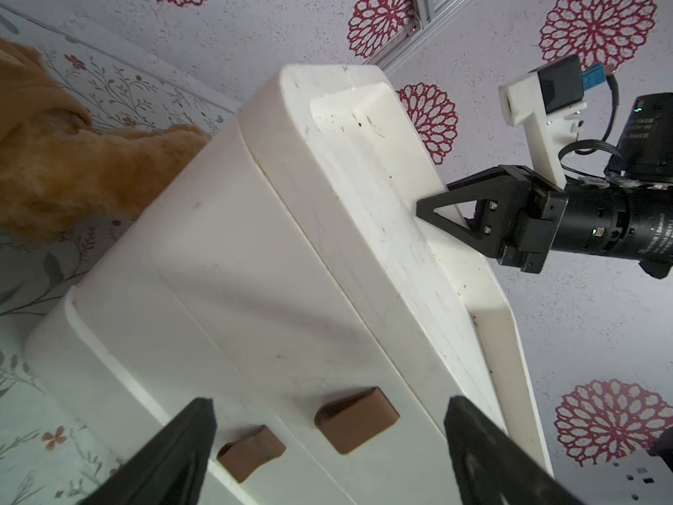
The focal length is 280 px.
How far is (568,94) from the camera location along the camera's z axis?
20.5 cm

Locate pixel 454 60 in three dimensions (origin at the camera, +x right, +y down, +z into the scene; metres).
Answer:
(0.280, -0.426, 0.664)

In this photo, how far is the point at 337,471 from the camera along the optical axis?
0.528 ft

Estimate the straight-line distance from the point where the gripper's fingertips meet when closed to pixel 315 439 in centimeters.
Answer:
7.3

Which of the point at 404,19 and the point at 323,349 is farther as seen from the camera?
the point at 404,19

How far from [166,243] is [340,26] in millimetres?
611

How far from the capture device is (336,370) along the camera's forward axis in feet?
0.43

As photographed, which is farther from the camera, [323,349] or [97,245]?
[97,245]

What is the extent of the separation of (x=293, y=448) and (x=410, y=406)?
0.248 feet

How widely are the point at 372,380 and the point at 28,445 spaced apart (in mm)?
224

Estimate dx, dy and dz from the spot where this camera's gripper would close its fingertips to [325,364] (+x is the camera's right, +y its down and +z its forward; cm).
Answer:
(-0.5, -0.2, 3.4)

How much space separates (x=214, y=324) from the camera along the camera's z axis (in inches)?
5.30

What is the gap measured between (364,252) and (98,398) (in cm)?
19.7

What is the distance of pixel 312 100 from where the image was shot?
4.41 inches

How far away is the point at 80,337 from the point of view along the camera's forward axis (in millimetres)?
155

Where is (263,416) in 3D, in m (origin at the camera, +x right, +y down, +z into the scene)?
(-0.040, 0.083, 0.154)

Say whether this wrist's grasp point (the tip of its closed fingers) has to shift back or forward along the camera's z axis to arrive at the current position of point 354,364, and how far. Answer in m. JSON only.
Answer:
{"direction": "forward", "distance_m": 0.031}

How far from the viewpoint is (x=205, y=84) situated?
50.9cm

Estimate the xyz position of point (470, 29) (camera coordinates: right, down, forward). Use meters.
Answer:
(0.308, -0.482, 0.646)

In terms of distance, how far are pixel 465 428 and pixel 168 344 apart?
14.0cm

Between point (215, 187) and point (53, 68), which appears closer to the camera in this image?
point (215, 187)

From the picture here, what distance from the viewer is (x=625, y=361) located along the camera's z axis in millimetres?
594

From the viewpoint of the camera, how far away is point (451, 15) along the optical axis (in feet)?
2.13

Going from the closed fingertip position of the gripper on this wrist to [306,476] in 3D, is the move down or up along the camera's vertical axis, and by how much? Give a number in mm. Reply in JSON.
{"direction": "down", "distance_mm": 75}

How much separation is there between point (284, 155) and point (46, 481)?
247 millimetres

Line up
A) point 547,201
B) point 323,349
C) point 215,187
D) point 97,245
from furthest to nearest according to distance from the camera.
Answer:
point 97,245 > point 547,201 > point 323,349 > point 215,187

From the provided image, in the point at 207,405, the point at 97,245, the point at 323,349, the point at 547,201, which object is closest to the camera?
the point at 207,405
